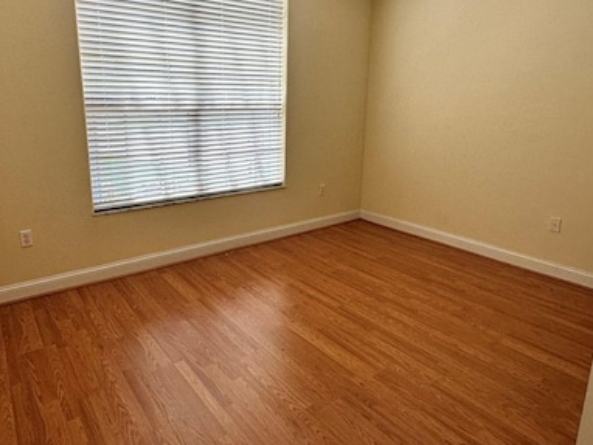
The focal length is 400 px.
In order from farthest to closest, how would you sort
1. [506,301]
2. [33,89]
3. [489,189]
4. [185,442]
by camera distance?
1. [489,189]
2. [506,301]
3. [33,89]
4. [185,442]

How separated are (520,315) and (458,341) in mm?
611

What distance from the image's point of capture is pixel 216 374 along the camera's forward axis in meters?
2.04

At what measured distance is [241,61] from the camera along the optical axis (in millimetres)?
3292

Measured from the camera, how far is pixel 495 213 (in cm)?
366

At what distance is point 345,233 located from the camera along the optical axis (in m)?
4.27

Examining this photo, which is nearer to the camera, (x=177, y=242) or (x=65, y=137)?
(x=65, y=137)

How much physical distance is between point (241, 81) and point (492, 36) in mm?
2094

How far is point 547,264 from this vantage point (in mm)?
3415

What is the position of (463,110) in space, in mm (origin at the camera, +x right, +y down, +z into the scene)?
(1450, -1013, 3679)

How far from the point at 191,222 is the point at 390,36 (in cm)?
273

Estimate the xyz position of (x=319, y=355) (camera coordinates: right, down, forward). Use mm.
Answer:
(100, 698, 2243)

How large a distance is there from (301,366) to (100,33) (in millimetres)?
2449

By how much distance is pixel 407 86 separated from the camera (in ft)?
13.3

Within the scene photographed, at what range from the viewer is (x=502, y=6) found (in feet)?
10.7

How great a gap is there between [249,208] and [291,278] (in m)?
0.88

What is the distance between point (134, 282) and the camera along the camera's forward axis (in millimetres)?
2932

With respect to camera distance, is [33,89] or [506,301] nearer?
[33,89]

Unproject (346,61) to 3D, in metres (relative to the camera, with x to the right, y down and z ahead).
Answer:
(0.49, -1.67, 4.07)

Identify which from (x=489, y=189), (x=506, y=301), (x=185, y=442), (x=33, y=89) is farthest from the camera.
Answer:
(x=489, y=189)

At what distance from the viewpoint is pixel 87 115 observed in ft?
8.47

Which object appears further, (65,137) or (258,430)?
(65,137)

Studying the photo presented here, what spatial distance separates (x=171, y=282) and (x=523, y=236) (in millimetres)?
2845
